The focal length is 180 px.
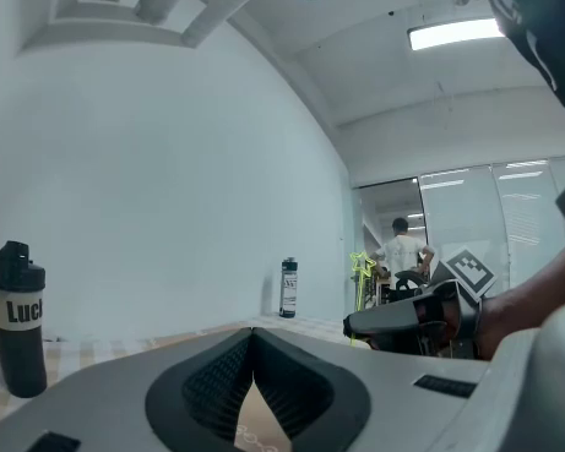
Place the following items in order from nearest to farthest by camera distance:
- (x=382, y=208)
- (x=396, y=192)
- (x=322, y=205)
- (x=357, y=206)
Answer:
(x=322, y=205)
(x=357, y=206)
(x=396, y=192)
(x=382, y=208)

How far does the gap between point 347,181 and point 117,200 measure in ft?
8.31

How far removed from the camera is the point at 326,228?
153.5cm

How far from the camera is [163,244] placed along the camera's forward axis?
1.476 ft

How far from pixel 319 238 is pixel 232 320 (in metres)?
0.93

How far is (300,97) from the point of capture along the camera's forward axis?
6.449 feet

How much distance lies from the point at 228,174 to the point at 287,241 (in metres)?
0.48

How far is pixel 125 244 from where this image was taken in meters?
0.36

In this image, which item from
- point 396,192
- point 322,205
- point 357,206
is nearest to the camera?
point 322,205

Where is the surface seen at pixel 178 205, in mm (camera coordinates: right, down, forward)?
(-312, -65, 502)

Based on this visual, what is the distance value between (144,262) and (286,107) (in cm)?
131.9

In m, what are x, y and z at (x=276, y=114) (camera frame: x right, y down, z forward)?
(-0.025, -0.710, 1.080)

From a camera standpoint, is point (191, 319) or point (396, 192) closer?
point (191, 319)

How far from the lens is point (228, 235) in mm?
658

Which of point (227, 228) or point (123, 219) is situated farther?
point (227, 228)

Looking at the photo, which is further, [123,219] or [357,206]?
[357,206]

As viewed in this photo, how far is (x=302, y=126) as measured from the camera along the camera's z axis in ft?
4.61

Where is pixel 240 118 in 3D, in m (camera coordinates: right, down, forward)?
(-0.186, -0.514, 0.791)

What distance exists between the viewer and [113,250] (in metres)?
0.34

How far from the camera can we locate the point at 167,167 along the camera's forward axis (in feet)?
1.57

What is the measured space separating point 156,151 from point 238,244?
43.3cm

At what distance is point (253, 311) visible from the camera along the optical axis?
28.18 inches

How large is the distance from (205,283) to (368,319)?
50.8 centimetres
